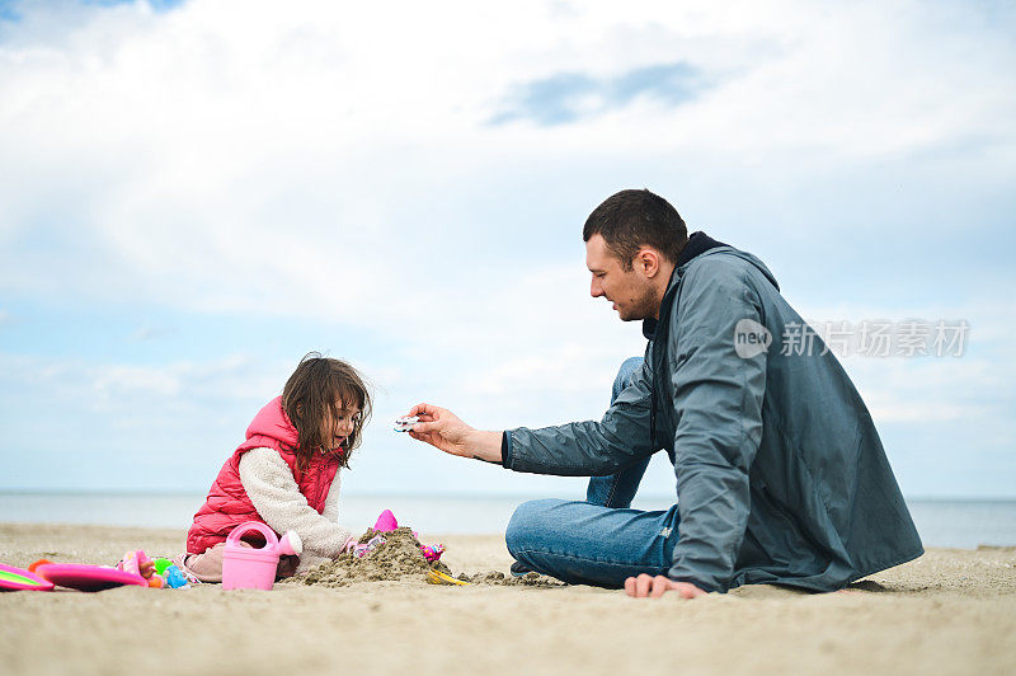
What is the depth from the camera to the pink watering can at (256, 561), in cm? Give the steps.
Opposite edges: (222, 554), (300, 553)
Real span across the line of sight ≈ 34.1 cm
Span in the image = √((300 - 222)² + (554 - 553)²) = 78 px
Focal length ≈ 820 px
Depth = focal length · real span / span in the image = 820 · 34.1 / 78 = 358.5 cm
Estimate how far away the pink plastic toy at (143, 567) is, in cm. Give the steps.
Opposite edges: (122, 557), (165, 582)
Real span across the line of sight ≈ 22.2 cm
Span in the image = √((165 - 122)² + (582 - 557)²) = 50 px
Depth = focal length · real span / span in the image = 820 · 22.2 / 50 = 364.1 cm
